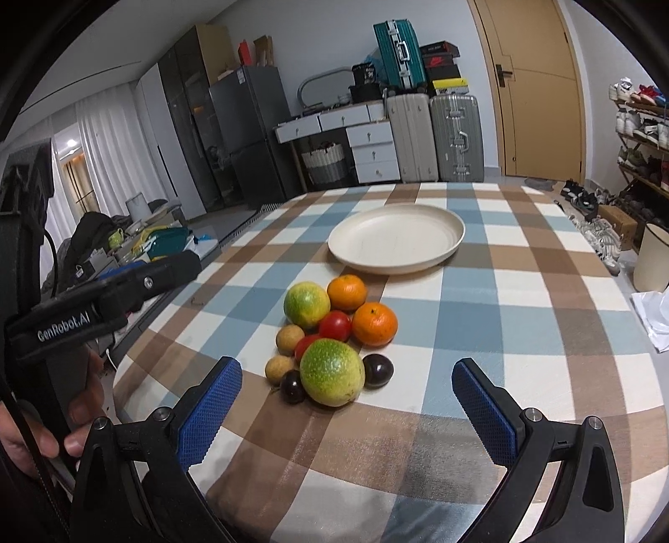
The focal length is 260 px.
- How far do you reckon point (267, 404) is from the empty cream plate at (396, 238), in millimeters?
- 294 mm.
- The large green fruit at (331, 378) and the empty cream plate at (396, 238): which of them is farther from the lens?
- The empty cream plate.
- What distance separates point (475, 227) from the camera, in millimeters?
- 369 mm.
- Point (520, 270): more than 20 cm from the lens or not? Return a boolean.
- True
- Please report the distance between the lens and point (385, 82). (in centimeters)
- 150.5 cm.
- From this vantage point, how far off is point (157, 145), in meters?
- 2.404 m.
